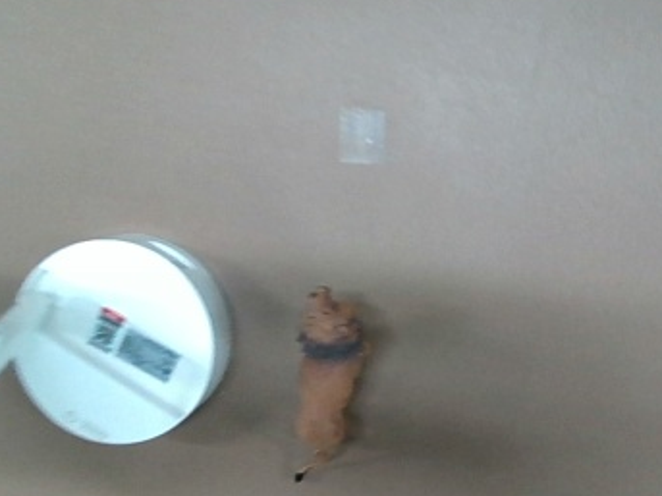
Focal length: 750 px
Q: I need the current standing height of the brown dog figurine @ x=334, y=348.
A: Its top is 7.6 cm up.
